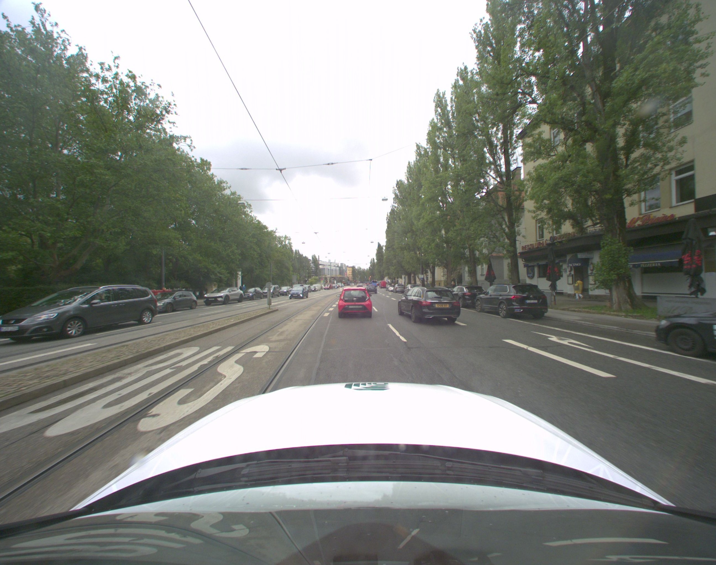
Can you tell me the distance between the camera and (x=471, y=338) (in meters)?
7.71

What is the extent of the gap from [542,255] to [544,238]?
2.47 m

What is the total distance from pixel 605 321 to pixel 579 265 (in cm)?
1228

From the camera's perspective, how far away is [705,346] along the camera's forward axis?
552cm

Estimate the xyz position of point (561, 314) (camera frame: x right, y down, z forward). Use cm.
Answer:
(955, 161, 1289)

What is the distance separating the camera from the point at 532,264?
28.9m

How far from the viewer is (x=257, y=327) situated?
10.1m

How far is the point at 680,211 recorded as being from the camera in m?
15.5

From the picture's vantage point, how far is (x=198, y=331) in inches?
330

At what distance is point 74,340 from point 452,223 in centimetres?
3206

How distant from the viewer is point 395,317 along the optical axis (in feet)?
41.7

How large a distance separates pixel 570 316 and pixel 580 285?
410 inches

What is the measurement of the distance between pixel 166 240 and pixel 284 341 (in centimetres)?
2080

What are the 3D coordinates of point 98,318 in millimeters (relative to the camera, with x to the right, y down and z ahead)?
(-9462, 1324, 9570)

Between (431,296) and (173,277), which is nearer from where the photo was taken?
(431,296)

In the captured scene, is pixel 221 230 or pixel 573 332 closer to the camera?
pixel 573 332

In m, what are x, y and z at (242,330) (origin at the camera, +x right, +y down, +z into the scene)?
(-4.16, 1.70, 9.26)

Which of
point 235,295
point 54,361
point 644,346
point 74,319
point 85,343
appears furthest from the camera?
point 235,295

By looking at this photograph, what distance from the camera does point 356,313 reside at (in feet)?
40.7

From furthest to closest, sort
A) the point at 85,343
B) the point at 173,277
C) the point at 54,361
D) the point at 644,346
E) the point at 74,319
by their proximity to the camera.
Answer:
the point at 173,277 > the point at 74,319 > the point at 85,343 > the point at 644,346 > the point at 54,361

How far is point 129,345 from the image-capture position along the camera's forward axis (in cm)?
676

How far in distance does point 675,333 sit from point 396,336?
249 inches

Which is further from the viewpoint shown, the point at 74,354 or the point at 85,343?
the point at 85,343
